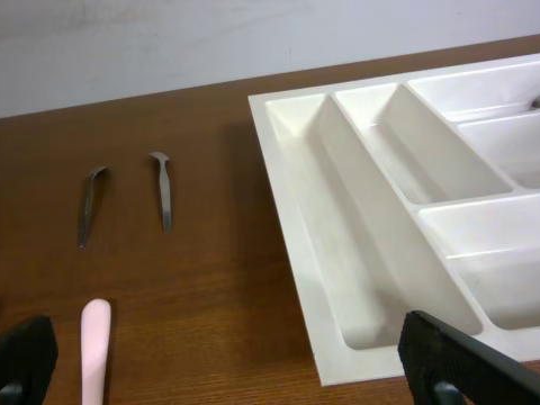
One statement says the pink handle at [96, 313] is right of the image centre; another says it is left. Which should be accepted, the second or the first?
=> the second
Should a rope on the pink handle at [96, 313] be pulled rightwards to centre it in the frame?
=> yes
